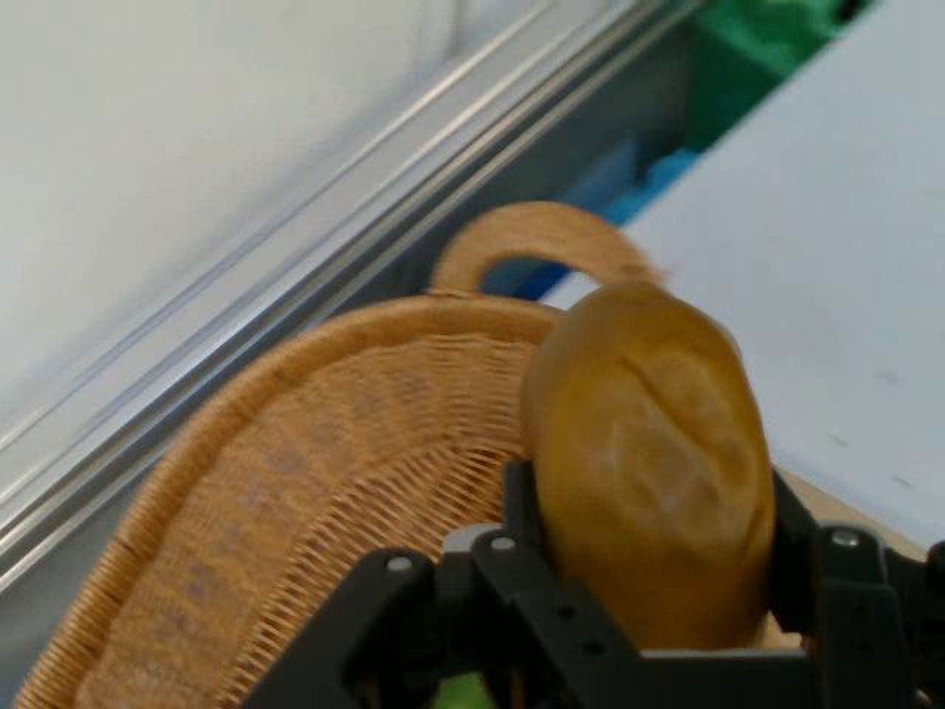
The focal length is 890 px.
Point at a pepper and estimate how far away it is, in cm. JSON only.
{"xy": [650, 466], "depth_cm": 14.6}
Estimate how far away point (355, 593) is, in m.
0.126
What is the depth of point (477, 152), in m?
0.580
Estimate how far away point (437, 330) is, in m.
0.403
